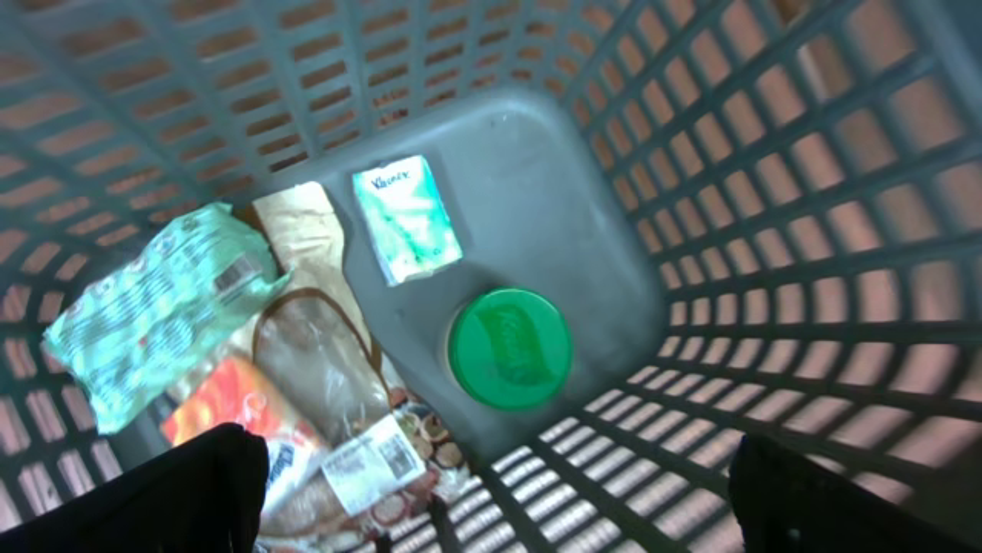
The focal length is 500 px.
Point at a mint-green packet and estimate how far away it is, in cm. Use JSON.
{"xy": [410, 229], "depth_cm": 32.1}
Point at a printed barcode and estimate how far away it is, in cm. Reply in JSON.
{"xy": [243, 269], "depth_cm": 27.6}
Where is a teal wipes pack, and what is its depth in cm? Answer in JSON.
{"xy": [151, 317], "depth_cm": 26.9}
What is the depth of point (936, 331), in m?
0.20
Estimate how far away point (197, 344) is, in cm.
26.8
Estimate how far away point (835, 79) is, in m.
0.20
